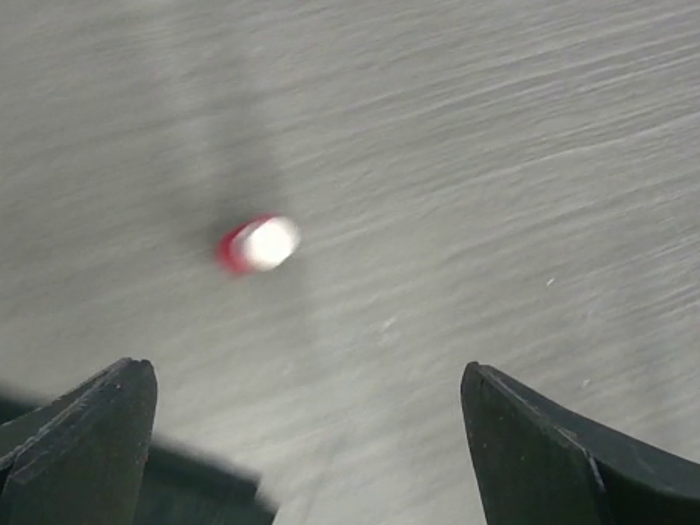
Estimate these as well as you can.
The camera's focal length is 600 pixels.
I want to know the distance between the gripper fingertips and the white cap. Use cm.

~7.1 centimeters

